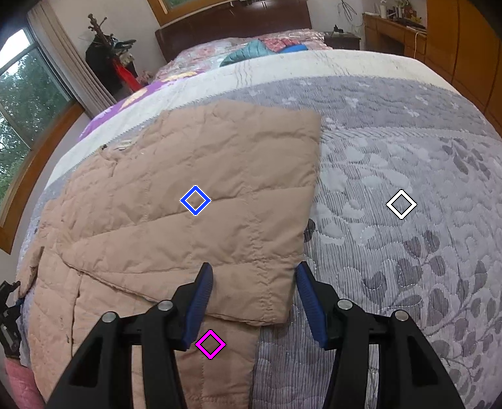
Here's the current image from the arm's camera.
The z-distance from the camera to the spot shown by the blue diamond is 16.9 cm.
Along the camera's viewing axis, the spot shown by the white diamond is 13.1 cm out.
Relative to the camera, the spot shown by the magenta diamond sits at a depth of 10.8 cm.
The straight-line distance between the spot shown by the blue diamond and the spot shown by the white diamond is 17.5 cm.
